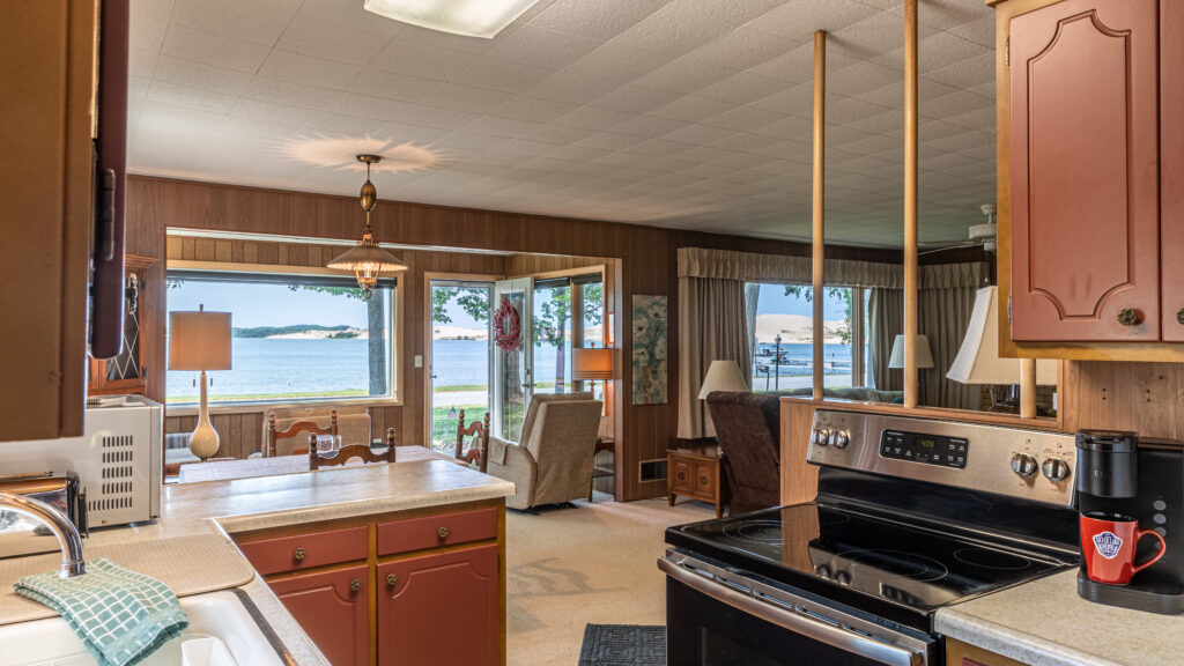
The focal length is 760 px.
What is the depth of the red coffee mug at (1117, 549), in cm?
142.9
